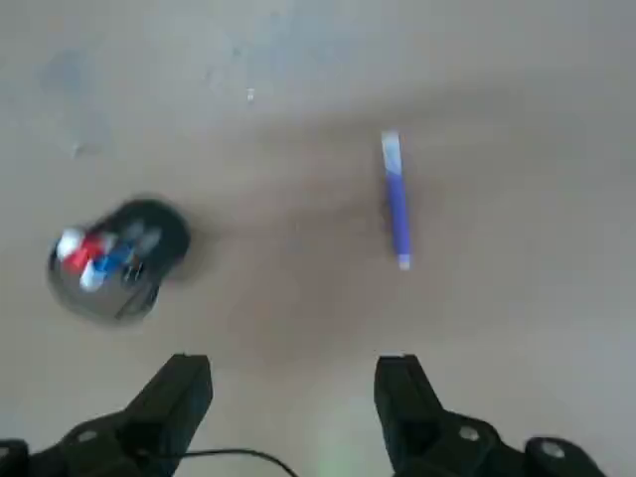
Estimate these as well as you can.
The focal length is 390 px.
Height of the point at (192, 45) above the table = 0 centimetres
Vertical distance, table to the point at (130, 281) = 12 centimetres
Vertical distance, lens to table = 37 centimetres
